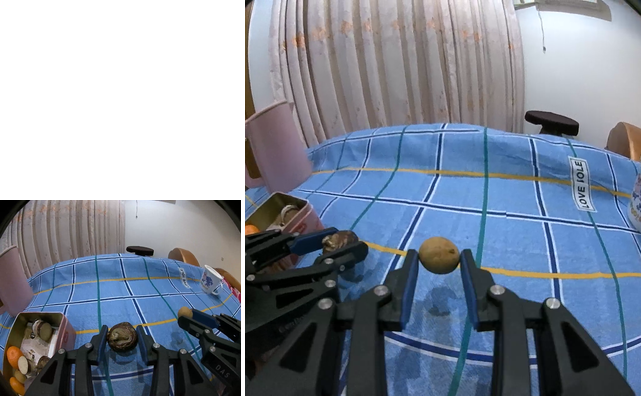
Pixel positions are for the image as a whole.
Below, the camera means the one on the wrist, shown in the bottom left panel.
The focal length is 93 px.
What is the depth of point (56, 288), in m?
0.235
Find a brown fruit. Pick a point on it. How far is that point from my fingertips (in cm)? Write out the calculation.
Where the fingertips would meet: at (121, 328), depth ≈ 13.1 cm
Brown fruit: at (122, 336), depth ≈ 9.8 cm
Ahead = object depth - fingertip depth = 9.8 - 13.1 = -3.3 cm
Right of the fingertips ≈ 0.1 cm
Down from the fingertips ≈ 0.1 cm
Straight-line distance = √(ahead² + right² + down²) = √((-3.3)² + 0.1² + 0.1²) = 3.3 cm
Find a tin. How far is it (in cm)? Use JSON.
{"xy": [64, 318], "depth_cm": 11.1}
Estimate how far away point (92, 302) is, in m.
0.199
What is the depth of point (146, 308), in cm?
18.8
